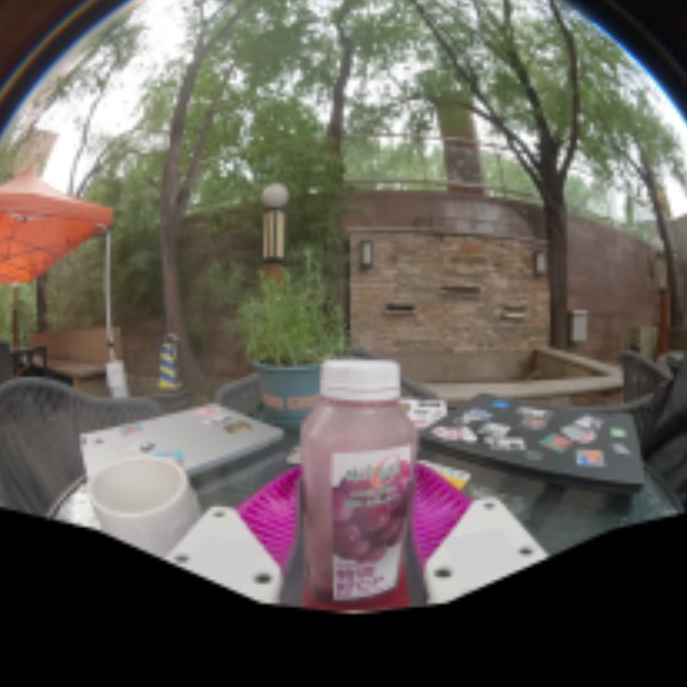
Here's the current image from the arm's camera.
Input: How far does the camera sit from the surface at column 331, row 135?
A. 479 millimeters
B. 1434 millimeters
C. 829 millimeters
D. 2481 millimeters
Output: D.
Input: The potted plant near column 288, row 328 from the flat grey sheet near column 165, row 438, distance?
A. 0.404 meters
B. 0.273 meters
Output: B.
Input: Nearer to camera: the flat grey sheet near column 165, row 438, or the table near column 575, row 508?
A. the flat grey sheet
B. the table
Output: B.
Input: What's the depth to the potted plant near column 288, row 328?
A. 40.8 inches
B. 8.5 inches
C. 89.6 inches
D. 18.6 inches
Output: D.
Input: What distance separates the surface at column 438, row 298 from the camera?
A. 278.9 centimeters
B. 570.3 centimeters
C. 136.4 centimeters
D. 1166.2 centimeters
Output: A.
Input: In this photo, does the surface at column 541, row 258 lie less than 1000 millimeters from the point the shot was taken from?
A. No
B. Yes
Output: A.
